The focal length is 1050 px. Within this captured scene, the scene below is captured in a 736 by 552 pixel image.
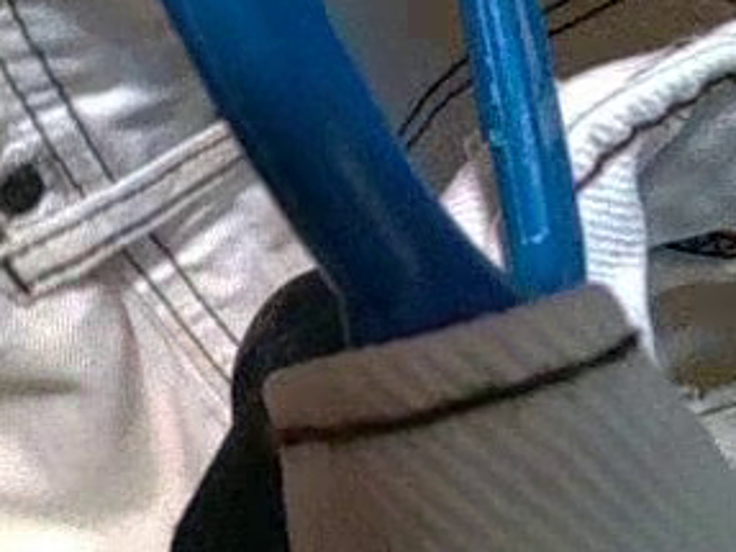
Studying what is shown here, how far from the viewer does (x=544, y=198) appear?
66 mm

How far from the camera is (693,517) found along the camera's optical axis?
0.064 metres

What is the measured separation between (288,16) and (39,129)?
3.12 inches

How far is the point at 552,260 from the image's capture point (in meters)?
0.066

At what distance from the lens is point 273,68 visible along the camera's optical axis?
57 mm

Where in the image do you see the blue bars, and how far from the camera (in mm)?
(247, 11), 57 mm

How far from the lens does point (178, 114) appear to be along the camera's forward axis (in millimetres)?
134

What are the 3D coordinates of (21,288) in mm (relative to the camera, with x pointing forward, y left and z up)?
(132, 44, -2)

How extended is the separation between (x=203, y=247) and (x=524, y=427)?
0.082 meters

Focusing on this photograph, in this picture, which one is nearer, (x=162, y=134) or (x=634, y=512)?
(x=634, y=512)

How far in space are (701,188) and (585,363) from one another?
0.039m

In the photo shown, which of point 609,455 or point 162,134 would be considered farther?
point 162,134

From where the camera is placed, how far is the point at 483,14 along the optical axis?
2.64 inches

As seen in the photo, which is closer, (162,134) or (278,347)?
(278,347)

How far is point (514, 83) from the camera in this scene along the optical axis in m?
0.066

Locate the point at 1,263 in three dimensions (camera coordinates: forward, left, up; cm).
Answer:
(13.1, 4.6, 0.2)

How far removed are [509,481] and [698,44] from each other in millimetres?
41

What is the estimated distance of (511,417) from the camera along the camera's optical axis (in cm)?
5.9
